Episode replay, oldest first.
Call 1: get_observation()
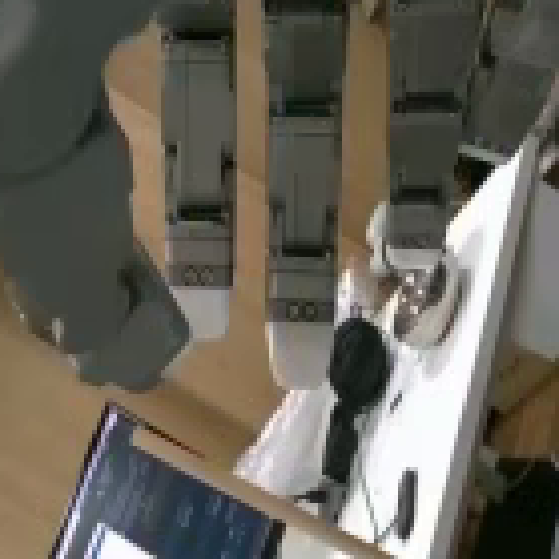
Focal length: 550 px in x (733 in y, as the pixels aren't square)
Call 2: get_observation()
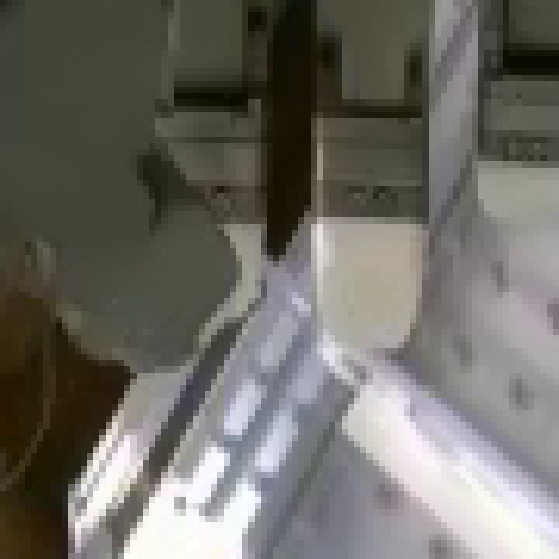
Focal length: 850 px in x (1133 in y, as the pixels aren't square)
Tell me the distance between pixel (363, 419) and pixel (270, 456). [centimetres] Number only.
4.2
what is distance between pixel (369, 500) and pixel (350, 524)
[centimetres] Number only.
1.1
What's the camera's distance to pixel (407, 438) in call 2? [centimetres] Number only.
36.1
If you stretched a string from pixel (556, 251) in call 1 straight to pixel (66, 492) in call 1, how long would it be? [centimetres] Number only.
224.6
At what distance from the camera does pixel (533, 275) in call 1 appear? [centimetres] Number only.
63.7
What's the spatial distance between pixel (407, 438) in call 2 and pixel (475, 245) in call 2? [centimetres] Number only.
7.0
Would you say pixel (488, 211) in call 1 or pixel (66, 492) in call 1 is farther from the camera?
pixel (66, 492) in call 1
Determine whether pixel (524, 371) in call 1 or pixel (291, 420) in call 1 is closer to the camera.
pixel (291, 420) in call 1
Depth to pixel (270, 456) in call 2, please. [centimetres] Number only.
37.7
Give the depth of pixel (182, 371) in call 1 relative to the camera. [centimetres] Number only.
241.9
